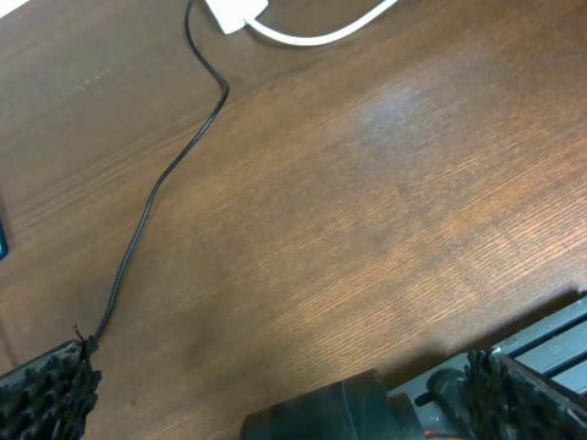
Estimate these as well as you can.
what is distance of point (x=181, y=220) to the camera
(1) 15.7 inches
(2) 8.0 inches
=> (1)
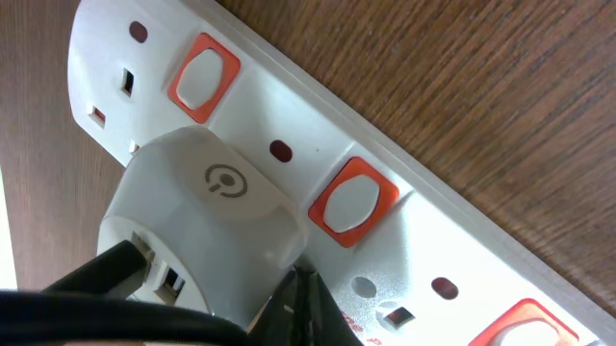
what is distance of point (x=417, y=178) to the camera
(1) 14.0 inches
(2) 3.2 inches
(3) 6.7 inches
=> (2)
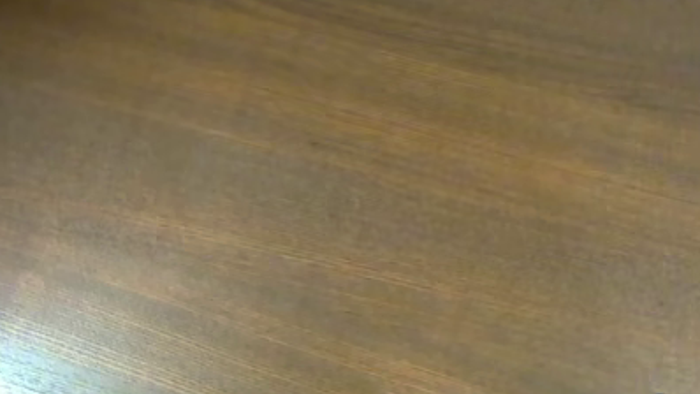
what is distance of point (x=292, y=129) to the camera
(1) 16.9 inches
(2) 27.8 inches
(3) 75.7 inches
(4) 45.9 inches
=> (1)
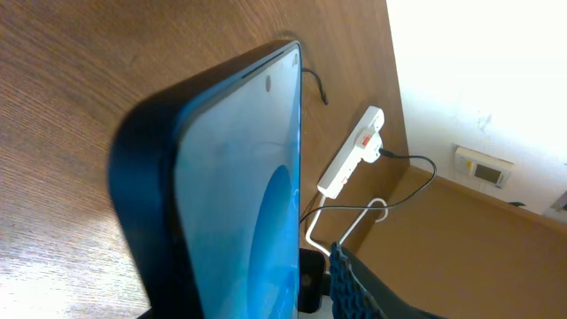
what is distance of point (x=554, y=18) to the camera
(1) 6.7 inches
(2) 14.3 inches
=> (2)
